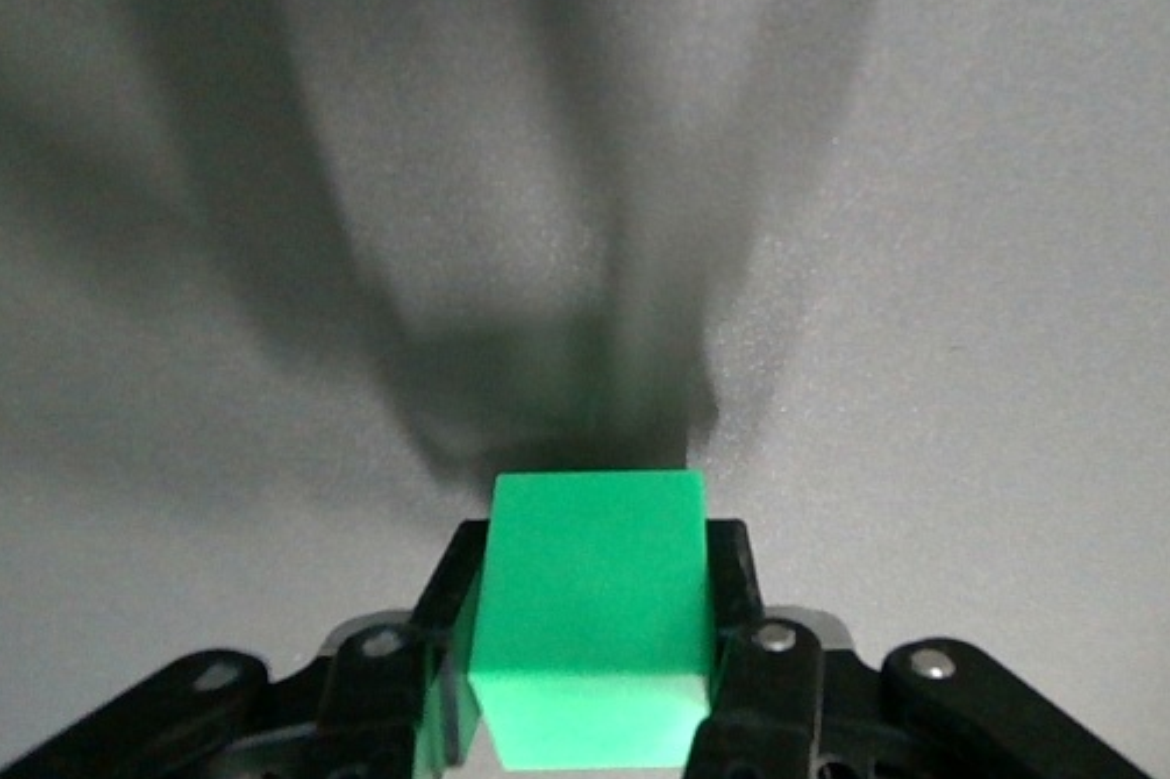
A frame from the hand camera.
- What gripper opening do I need for the green cube?
- approximately 0.033 m
- Can you tell how far the green cube is from the camera?
- approximately 0.125 m
